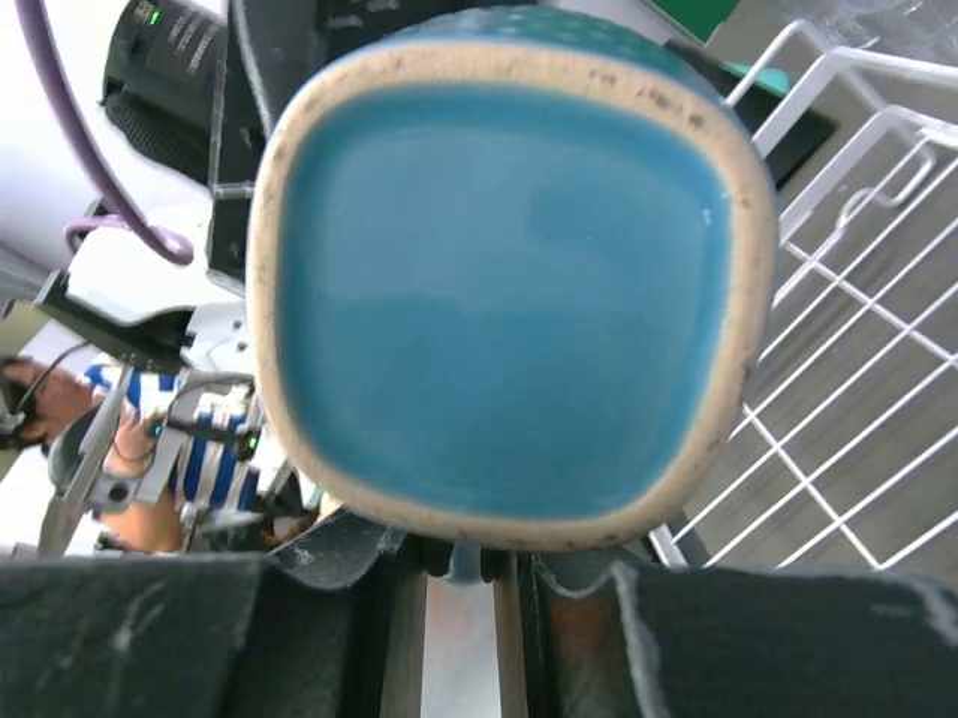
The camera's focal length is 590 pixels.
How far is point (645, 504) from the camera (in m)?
0.075
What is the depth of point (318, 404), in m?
0.077
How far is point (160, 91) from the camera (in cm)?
21.7
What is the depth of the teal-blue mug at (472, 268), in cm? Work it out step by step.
True size ≈ 6.2 cm
Edge pixels: (250, 231), (765, 317)
Size in pixels = √((765 − 250)² + (317 − 231)²) = 522 px
Distance = focal length × true size / size in pixels = 590 × 6.2 / 522 = 7.0 cm
